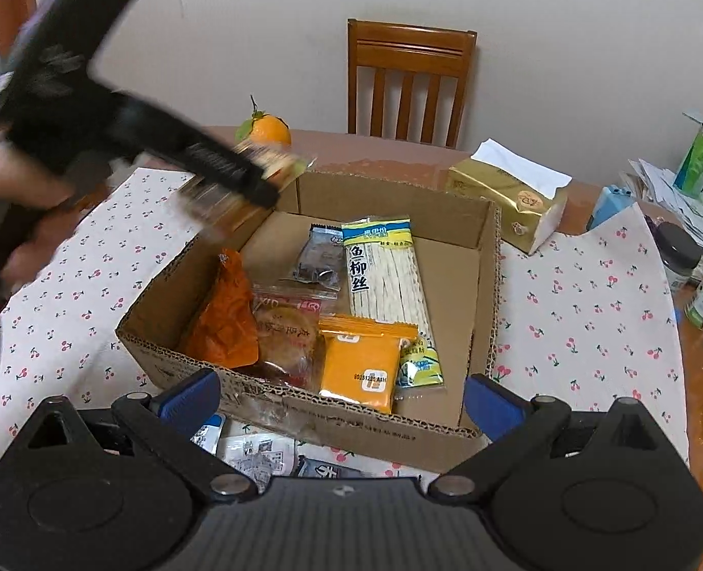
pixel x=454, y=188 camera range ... 43.6 centimeters
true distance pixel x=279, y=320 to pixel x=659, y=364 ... 37.7 centimeters
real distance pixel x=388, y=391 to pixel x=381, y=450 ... 4.0 centimeters
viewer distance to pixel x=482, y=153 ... 45.2 centimeters
